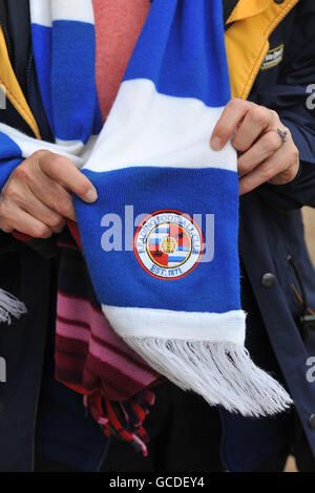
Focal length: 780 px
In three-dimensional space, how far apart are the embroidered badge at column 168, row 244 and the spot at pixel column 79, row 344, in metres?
0.222 m

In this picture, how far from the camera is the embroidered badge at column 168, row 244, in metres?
0.955 m

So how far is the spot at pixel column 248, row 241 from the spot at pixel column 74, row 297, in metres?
0.255 m

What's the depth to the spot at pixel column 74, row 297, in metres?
1.060 m

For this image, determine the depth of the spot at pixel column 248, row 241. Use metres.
1.097 m

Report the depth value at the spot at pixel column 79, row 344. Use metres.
1.081 m

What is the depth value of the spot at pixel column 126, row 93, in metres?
0.983 m

